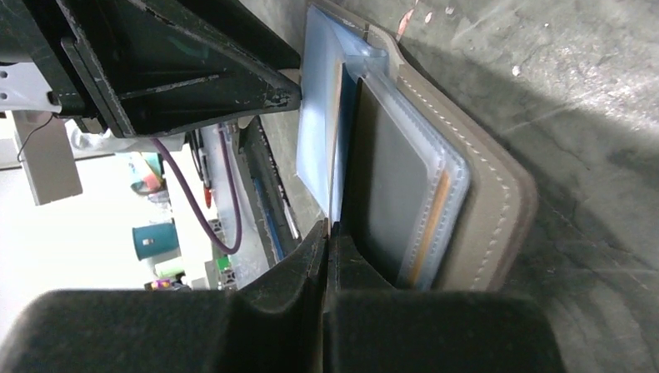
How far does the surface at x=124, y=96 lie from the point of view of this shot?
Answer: 16.0cm
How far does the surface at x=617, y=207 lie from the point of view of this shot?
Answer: 6.9cm
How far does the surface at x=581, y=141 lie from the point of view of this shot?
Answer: 7.3cm
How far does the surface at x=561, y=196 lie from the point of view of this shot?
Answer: 7.9cm
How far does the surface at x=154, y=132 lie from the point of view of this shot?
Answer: 17.7cm
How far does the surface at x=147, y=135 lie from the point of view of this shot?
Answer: 17.7cm
